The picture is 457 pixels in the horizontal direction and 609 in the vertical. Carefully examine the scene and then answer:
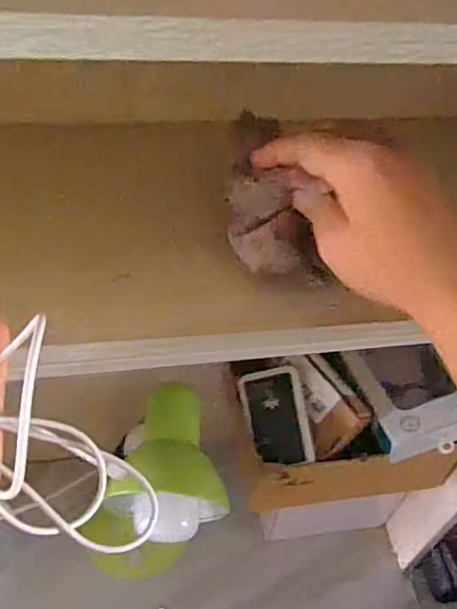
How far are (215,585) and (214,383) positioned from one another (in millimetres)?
269

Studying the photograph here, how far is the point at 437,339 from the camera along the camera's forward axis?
0.302m

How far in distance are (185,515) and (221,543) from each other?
29.4 cm

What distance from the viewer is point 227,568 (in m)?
0.742

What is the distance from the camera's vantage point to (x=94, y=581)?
27.71 inches

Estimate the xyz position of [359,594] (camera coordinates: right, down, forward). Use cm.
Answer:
(17.2, 37.7, 72.2)

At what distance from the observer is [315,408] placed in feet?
1.912

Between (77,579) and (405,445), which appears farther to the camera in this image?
(77,579)

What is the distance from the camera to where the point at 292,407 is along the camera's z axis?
0.583 m

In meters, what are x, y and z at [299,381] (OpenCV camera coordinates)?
(0.071, 0.080, 0.593)

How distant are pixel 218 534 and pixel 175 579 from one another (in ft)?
0.265

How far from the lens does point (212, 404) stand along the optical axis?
76.7 cm

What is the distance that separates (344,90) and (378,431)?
0.318 m

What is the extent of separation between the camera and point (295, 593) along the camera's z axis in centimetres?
72.5

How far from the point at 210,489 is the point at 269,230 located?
0.839 ft

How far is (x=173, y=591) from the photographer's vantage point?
725 mm

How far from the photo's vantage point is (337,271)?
32.6cm

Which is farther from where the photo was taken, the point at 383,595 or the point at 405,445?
the point at 383,595

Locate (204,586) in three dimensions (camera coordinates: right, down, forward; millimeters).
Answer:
(-32, 375, 734)

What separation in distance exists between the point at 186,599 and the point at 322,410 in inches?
13.80
